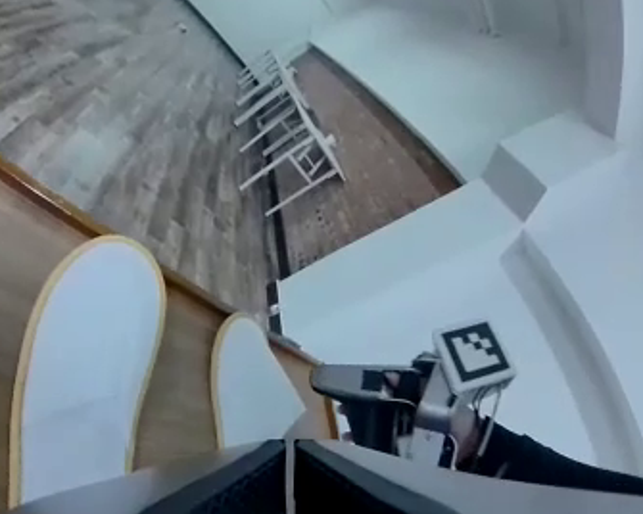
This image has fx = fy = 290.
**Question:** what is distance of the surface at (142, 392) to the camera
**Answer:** 0.19 meters.

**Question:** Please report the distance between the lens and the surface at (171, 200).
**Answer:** 1.45 meters.

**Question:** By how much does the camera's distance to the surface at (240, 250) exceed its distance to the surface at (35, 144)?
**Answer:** 1.06 meters.

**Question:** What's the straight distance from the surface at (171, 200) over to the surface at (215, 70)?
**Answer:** 3.19 meters.

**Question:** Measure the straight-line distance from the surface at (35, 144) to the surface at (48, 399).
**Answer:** 1.26 meters.

